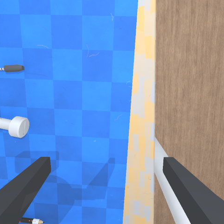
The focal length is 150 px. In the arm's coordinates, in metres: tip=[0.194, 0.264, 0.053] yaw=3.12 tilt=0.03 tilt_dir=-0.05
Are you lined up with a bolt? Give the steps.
Bolt: pixel (13, 126)
Going straight down, the gripper lands at: (111, 124)
Error right in the picture ≈ -0.135 m
Error up in the picture ≈ 0.004 m
Picture right, in the arm's axes = (cos(yaw), sin(yaw)) = (cos(3.12), sin(3.12)) = (-1.000, 0.022)
Picture up, in the arm's axes = (-sin(yaw), cos(yaw)) = (-0.022, -1.000)
Move = error right · picture right + error up · picture up = -0.135 · (-1.000, 0.022) + 0.004 · (-0.022, -1.000) = (0.135, -0.007) m
Target = tip + move = (0.194, 0.264) + (0.135, -0.007) = (0.329, 0.257) m
Length of the move = √(0.135² + (-0.007)²) = 0.135 m
Lined up (within 0.02 m)? 0.135 ≥ 0.02, so no
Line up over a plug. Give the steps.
Plug: pixel (11, 68)
Going straight down, the gripper lands at: (111, 124)
Error right in the picture ≈ -0.139 m
Error up in the picture ≈ 0.084 m
Picture right, in the arm's axes = (cos(yaw), sin(yaw)) = (cos(3.12), sin(3.12)) = (-1.000, 0.022)
Picture up, in the arm's axes = (-sin(yaw), cos(yaw)) = (-0.022, -1.000)
Move = error right · picture right + error up · picture up = -0.139 · (-1.000, 0.022) + 0.084 · (-0.022, -1.000) = (0.137, -0.087) m
Target = tip + move = (0.194, 0.264) + (0.137, -0.087) = (0.331, 0.177) m
Length of the move = √(0.137² + (-0.087)²) = 0.162 m
Already lined up (within 0.02 m)? 0.162 ≥ 0.02, so no
